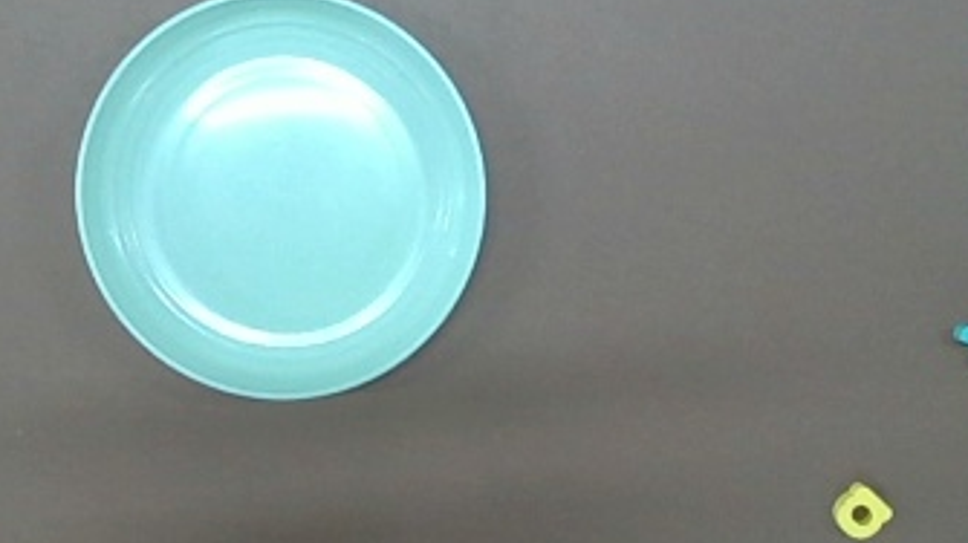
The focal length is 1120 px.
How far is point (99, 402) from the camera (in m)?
0.577
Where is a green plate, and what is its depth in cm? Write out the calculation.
Pixel: (281, 157)
Opposite edges: (76, 193), (484, 193)
Size in pixels = 484 - 76 = 408 px
True size ~ 19.6 cm
Distance from the camera = focal length * true size / size in pixels = 1120 * 19.6 / 408 = 53.8 cm
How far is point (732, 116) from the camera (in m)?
0.557
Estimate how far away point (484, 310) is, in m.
0.570
